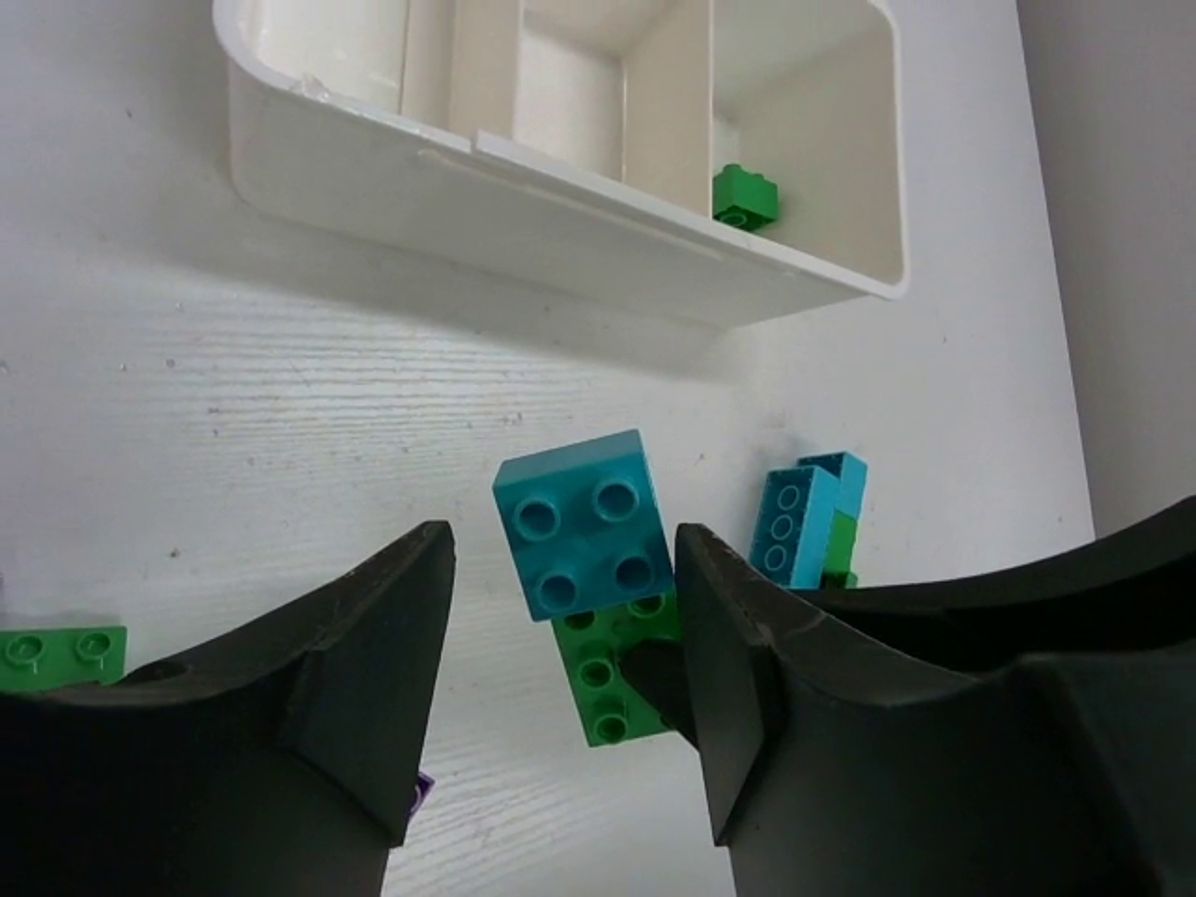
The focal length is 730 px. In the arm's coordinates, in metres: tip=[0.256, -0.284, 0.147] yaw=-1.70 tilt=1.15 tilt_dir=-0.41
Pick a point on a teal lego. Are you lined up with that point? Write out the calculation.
Teal lego: at (583, 527)
Going straight down, the gripper lands at: (573, 538)
Offset right in the image ≈ 0.002 m
Offset up in the image ≈ 0.002 m
Image right, in the arm's axes = (cos(yaw), sin(yaw)) = (cos(-1.70), sin(-1.70)) = (-0.129, -0.992)
Image up, in the arm's axes = (-sin(yaw), cos(yaw)) = (0.992, -0.129)
Move = offset right · image right + offset up · image up = 0.002 · (-0.129, -0.992) + 0.002 · (0.992, -0.129) = (0.002, -0.002) m
New position = tip + move = (0.256, -0.284) + (0.002, -0.002) = (0.258, -0.286) m
Distance to move = √(0.002² + (-0.002)²) = 0.003 m
Lined up (within 0.02 m)? 0.003 < 0.02, so yes
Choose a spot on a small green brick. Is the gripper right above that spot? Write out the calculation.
Small green brick: at (845, 524)
Going straight down, the gripper lands at: (573, 538)
Offset right in the image ≈ 0.227 m
Offset up in the image ≈ 0.022 m
Image right, in the arm's axes = (cos(yaw), sin(yaw)) = (cos(-1.70), sin(-1.70)) = (-0.129, -0.992)
Image up, in the arm's axes = (-sin(yaw), cos(yaw)) = (0.992, -0.129)
Move = offset right · image right + offset up · image up = 0.227 · (-0.129, -0.992) + 0.022 · (0.992, -0.129) = (-0.007, -0.228) m
New position = tip + move = (0.256, -0.284) + (-0.007, -0.228) = (0.249, -0.512) m
Distance to move = √((-0.007)² + (-0.228)²) = 0.228 m
Lined up (within 0.02 m)? 0.228 ≥ 0.02, so no
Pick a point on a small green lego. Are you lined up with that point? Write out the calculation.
Small green lego: at (595, 636)
Going straight down, the gripper lands at: (573, 538)
Offset right in the image ≈ 0.019 m
Offset up in the image ≈ -0.021 m
Image right, in the arm's axes = (cos(yaw), sin(yaw)) = (cos(-1.70), sin(-1.70)) = (-0.129, -0.992)
Image up, in the arm's axes = (-sin(yaw), cos(yaw)) = (0.992, -0.129)
Move = offset right · image right + offset up · image up = 0.019 · (-0.129, -0.992) + (-0.021) · (0.992, -0.129) = (-0.023, -0.016) m
New position = tip + move = (0.256, -0.284) + (-0.023, -0.016) = (0.233, -0.300) m
Distance to move = √((-0.023)² + (-0.016)²) = 0.028 m
Lined up (within 0.02 m)? 0.028 ≥ 0.02, so no
